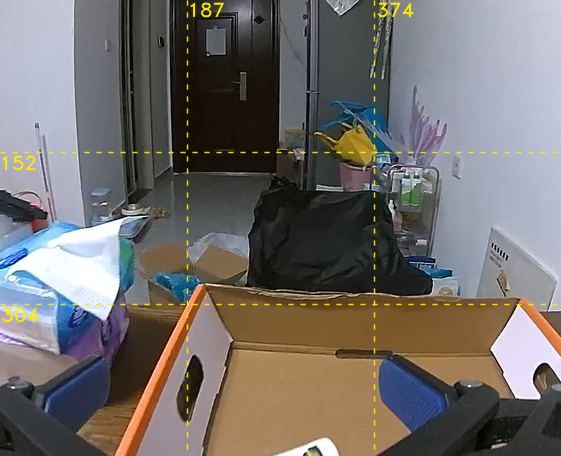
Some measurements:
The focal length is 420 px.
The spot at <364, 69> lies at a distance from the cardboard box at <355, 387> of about nine feet.
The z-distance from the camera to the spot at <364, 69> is nine feet.
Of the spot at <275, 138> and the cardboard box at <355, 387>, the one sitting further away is the spot at <275, 138>.
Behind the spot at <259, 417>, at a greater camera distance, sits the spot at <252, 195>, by twelve feet.
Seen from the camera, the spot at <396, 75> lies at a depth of eight feet.
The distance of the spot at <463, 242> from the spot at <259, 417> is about five feet.
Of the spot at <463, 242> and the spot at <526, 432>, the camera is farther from the spot at <463, 242>.
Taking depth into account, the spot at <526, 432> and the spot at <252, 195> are twelve feet apart.
